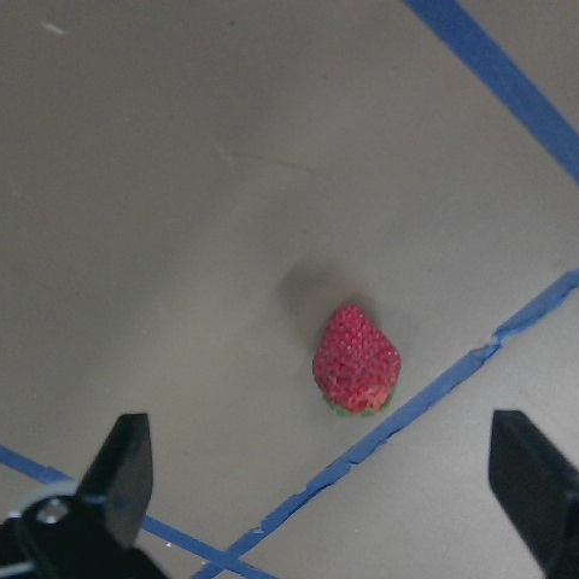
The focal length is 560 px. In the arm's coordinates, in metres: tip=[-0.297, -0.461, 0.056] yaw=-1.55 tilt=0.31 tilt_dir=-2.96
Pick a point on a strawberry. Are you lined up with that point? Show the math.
Strawberry: at (357, 364)
Spot straight below the gripper: (302, 312)
Gap right in the picture ≈ 0.018 m
Gap up in the picture ≈ -0.007 m
Picture right, in the arm's axes = (cos(yaw), sin(yaw)) = (cos(-1.55), sin(-1.55)) = (0.021, -1.000)
Picture up, in the arm's axes = (-sin(yaw), cos(yaw)) = (1.000, 0.021)
Move = gap right * picture right + gap up * picture up = 0.018 * (0.021, -1.000) + (-0.007) * (1.000, 0.021) = (-0.007, -0.018) m
New position = tip + move = (-0.297, -0.461) + (-0.007, -0.018) = (-0.304, -0.479) m
Length of the move = sqrt((-0.007)^2 + (-0.018)^2) = 0.019 m
Lined up (within 0.02 m)? 0.019 < 0.02, so yes
